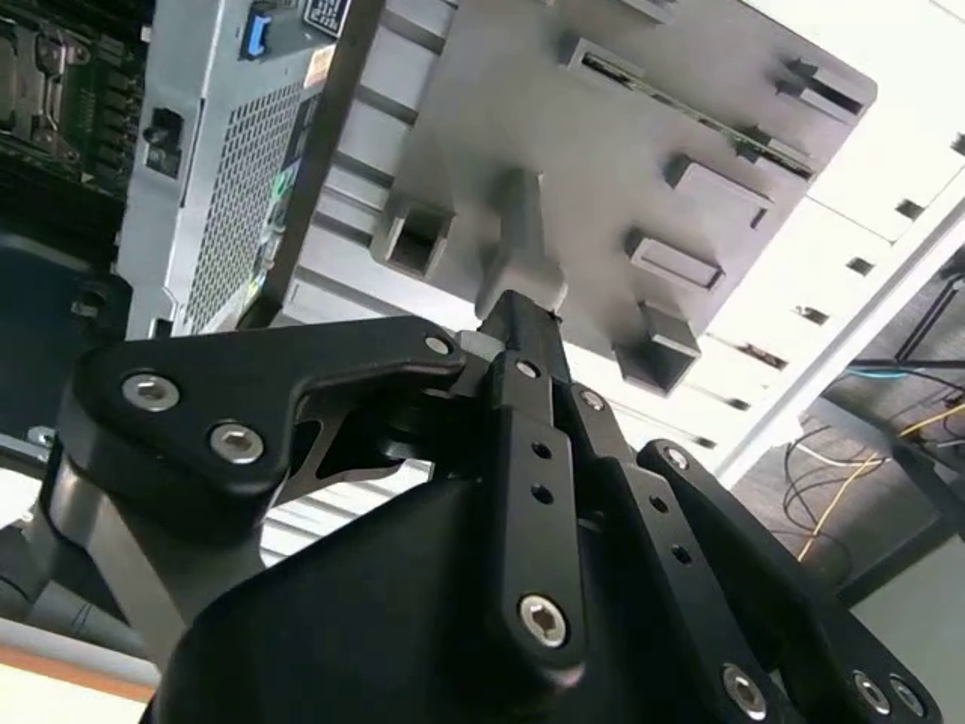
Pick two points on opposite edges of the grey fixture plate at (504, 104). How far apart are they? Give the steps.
Physical size ≈ 21.4 cm
Edges: (432, 81), (781, 223)
Size in pixels = sqrt((781 - 432)^2 + (223 - 81)^2) = 377 px
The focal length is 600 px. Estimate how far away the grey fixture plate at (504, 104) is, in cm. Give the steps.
Depth = focal length * physical size / size in pixels = 600 * 21.4 / 377 = 34.1 cm
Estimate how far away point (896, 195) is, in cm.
34.3
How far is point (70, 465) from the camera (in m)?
0.074
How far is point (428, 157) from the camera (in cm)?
33.7
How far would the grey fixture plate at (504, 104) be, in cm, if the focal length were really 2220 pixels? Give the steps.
Depth = focal length * physical size / size in pixels = 2220 * 21.4 / 377 = 126.0 cm
